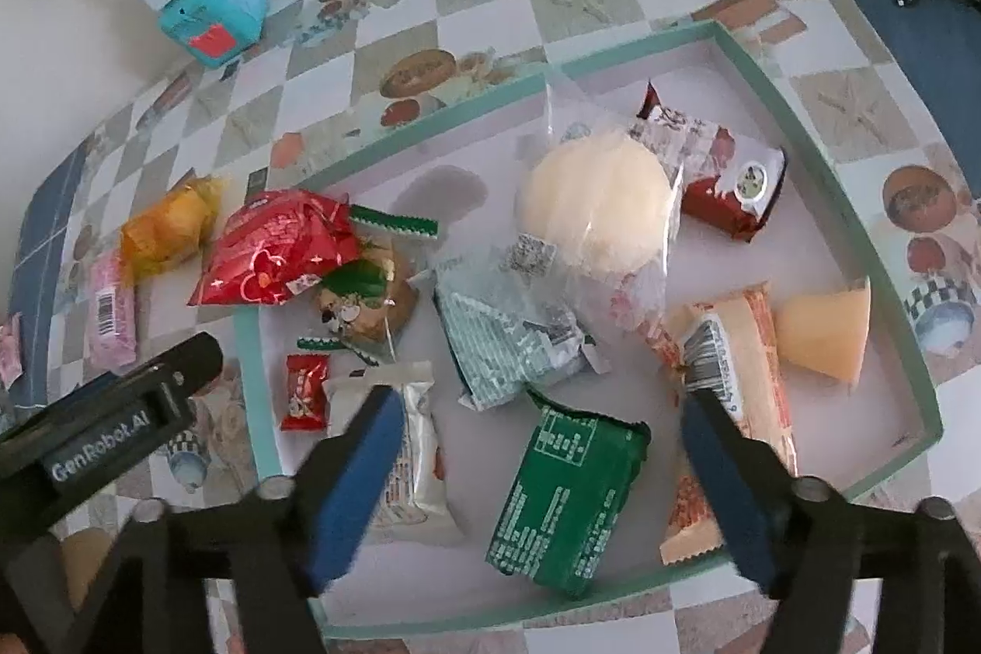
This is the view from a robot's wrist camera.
Say which is more distant from the camera: the tray seen at (453, 161) or the green snack pack seen at (579, 469).
the tray
Confirm or deny: the round bun seen at (596, 196) is wider than 5 inches. Yes or no?
no
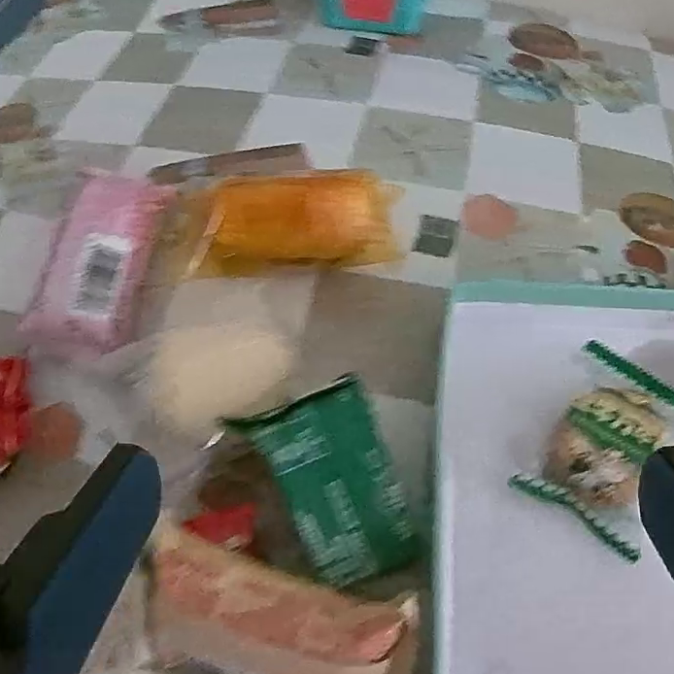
Say which is more distant from the camera: the green pack seen at (330, 464) or the small pink packet seen at (98, 258).
the small pink packet
Confirm or deny: the green pack seen at (330, 464) is wider than 3 inches. Yes or no?
no
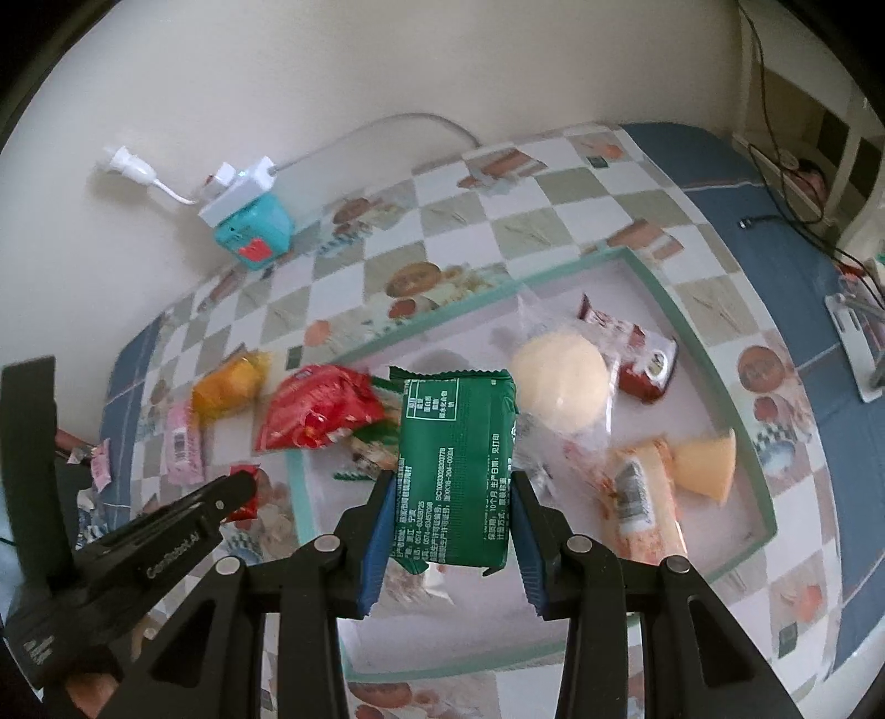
Say which is more distant from the camera: the red bag seen at (318, 405) or the round bun seen at (560, 375).
the red bag
Confirm or deny: the green snack pack seen at (459, 418) is wider than 3 inches. Yes or no?
no
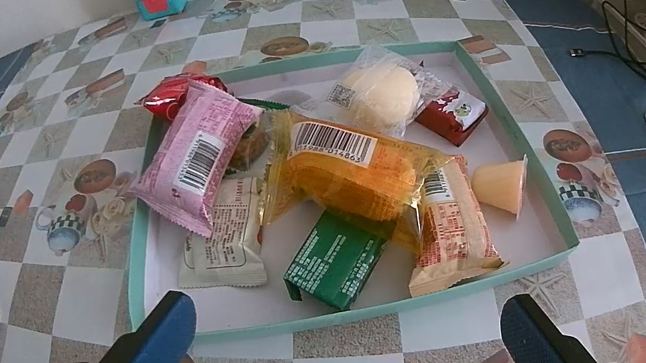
Say which is more distant from the camera: the barcode seen at (310, 136) or the tray seen at (533, 244).
the tray
Confirm or deny: the green packet seen at (337, 257) is wider than 3 inches. Yes or no?
no
